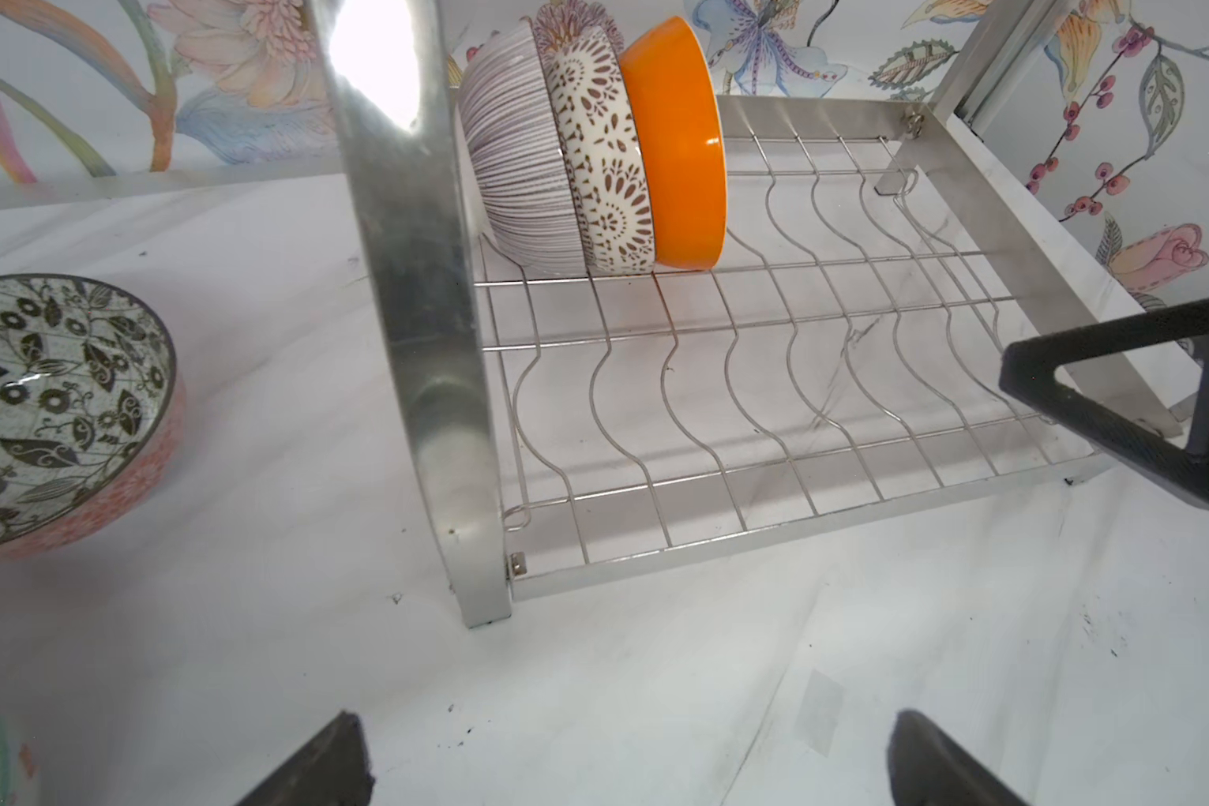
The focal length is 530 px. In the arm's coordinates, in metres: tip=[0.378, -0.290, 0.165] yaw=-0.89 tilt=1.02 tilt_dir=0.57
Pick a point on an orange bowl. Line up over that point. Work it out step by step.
Orange bowl: at (676, 145)
Where the gripper would land: (560, 770)
Gap right in the image ≈ 0.031 m
Gap up in the image ≈ 0.234 m
Image right, in the arm's axes = (cos(yaw), sin(yaw)) = (cos(-0.89), sin(-0.89)) = (0.629, -0.777)
Image up, in the arm's axes = (-sin(yaw), cos(yaw)) = (0.777, 0.629)
Move = gap right × image right + gap up × image up = 0.031 × (0.629, -0.777) + 0.234 × (0.777, 0.629) = (0.201, 0.123) m
New position = tip + move = (0.378, -0.290) + (0.201, 0.123) = (0.579, -0.167) m
Length of the move = √(0.201² + 0.123²) = 0.236 m
Lined up to begin with (within 0.02 m)? 0.236 ≥ 0.02, so no
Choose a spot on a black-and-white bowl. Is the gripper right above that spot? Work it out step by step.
Black-and-white bowl: at (9, 407)
Where the gripper would land: (560, 770)
Gap right in the image ≈ -0.253 m
Gap up in the image ≈ 0.132 m
Image right, in the arm's axes = (cos(yaw), sin(yaw)) = (cos(-0.89), sin(-0.89)) = (0.629, -0.777)
Image up, in the arm's axes = (-sin(yaw), cos(yaw)) = (0.777, 0.629)
Move = gap right × image right + gap up × image up = -0.253 × (0.629, -0.777) + 0.132 × (0.777, 0.629) = (-0.057, 0.280) m
New position = tip + move = (0.378, -0.290) + (-0.057, 0.280) = (0.321, -0.010) m
Length of the move = √((-0.057)² + 0.280²) = 0.286 m
Lined up (within 0.02 m)? 0.286 ≥ 0.02, so no
